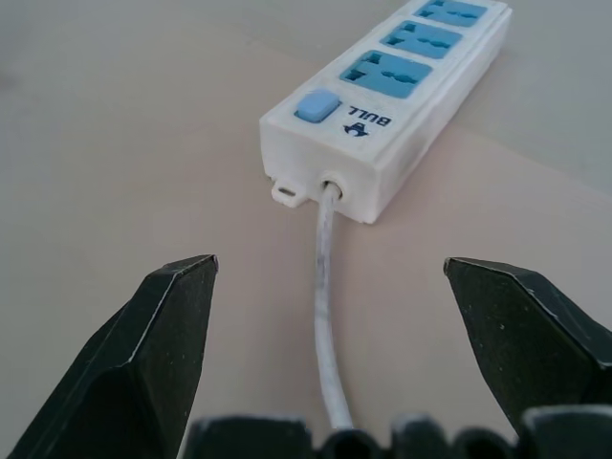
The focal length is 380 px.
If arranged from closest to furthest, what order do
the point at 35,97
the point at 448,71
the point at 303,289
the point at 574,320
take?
the point at 574,320 < the point at 303,289 < the point at 448,71 < the point at 35,97

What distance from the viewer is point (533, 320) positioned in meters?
0.068

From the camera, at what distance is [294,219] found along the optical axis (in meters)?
0.174

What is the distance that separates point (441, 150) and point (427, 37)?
0.061 meters

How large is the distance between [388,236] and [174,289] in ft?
0.377

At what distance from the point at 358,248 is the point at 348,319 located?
36 mm

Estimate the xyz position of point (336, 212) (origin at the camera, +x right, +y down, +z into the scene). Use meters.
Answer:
(0.017, -0.008, 0.177)

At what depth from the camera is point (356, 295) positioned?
14.7 centimetres

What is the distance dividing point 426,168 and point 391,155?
0.190 ft

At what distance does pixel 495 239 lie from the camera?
16.7 cm

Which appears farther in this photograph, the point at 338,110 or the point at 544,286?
the point at 338,110

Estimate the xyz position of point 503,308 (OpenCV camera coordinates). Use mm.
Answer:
(42, 16, 77)

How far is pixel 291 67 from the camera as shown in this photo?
258mm

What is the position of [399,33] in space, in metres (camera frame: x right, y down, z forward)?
(0.054, -0.107, 0.204)

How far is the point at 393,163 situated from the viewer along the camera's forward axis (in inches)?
5.98

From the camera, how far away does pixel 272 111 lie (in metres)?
0.162

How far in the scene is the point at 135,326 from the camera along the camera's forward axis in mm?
63

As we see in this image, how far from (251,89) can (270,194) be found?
93 mm

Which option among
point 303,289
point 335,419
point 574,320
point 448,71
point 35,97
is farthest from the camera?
point 35,97

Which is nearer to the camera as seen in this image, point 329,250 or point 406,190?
point 329,250

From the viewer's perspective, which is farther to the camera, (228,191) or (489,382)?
(228,191)

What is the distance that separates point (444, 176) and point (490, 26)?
96 millimetres

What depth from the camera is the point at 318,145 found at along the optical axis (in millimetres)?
150
